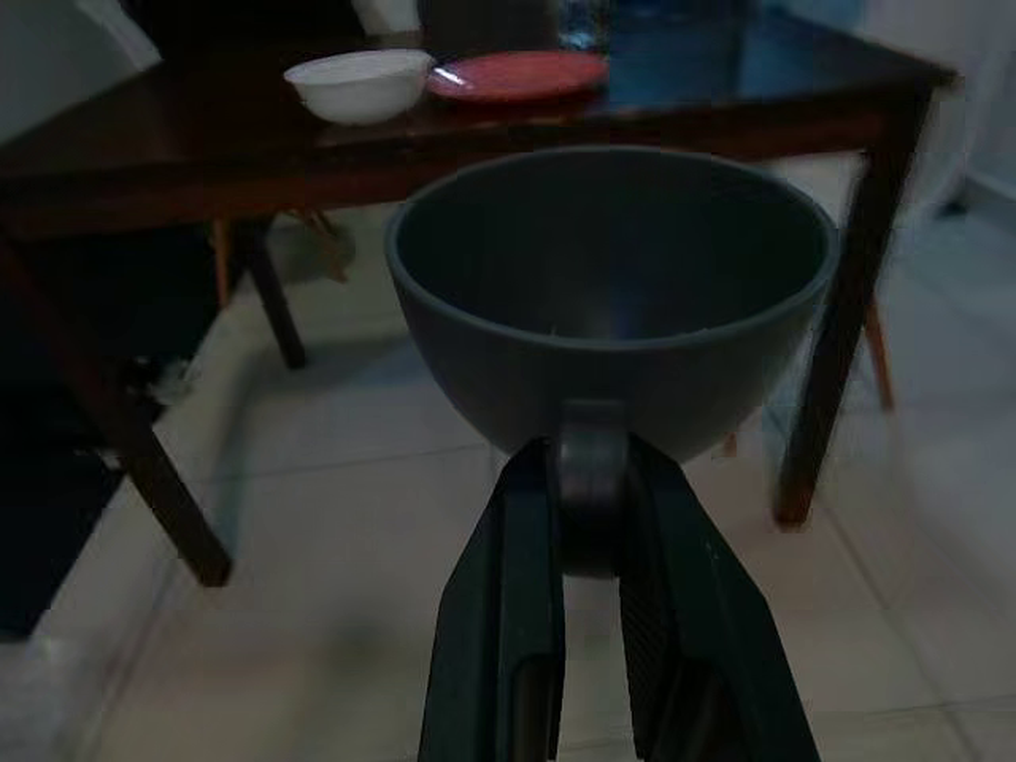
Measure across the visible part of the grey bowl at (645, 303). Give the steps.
Physical size ≈ 7.4 cm
Endpoints: (396, 294), (818, 310)
Size in pixels = sqrt((818 - 396)^2 + (310 - 294)^2) = 422 px
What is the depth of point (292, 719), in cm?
81.3
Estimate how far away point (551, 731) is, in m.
0.066
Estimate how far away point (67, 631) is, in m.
0.955
